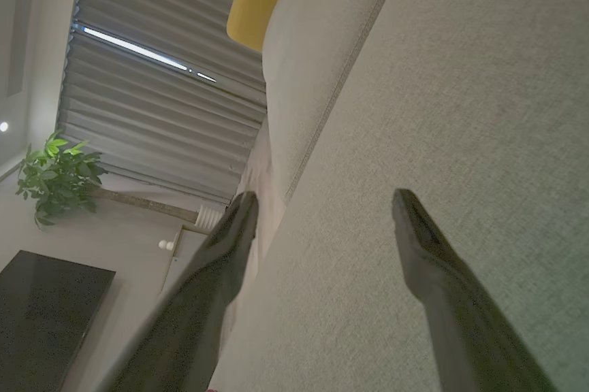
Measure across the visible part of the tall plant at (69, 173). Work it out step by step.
Physical size ≈ 79.1 cm
Edges: (25, 199), (98, 158)
Apparent size = √((98 − 25)² + (199 − 158)²) = 84 px
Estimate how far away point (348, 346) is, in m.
0.22
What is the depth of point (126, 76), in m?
3.46
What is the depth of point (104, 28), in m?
3.23
